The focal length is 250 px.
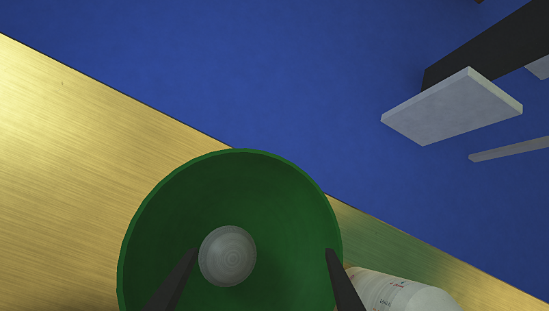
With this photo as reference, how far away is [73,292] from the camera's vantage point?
15.9cm

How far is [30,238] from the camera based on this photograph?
15.9 centimetres

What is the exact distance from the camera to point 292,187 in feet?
0.660

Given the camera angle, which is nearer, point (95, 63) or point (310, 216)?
point (310, 216)

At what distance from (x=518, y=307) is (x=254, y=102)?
3.784ft

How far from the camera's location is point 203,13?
1.303 metres

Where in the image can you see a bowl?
[249, 203]

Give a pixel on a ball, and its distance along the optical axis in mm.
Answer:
(227,256), 153 mm

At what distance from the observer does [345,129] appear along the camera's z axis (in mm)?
1412

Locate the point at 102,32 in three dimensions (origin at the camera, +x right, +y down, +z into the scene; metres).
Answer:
(-0.761, -0.544, 1.114)

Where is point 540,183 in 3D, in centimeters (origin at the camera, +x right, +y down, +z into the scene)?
(211.7, 22.8, 189.8)

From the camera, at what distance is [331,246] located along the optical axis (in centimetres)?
18.9

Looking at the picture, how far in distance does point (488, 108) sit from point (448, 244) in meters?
0.816

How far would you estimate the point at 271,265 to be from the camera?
19.8cm

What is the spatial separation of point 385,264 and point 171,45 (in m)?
1.304

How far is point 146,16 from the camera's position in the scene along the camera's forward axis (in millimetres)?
1199

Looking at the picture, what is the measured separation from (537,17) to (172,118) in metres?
1.744

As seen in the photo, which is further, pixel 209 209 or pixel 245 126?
pixel 245 126
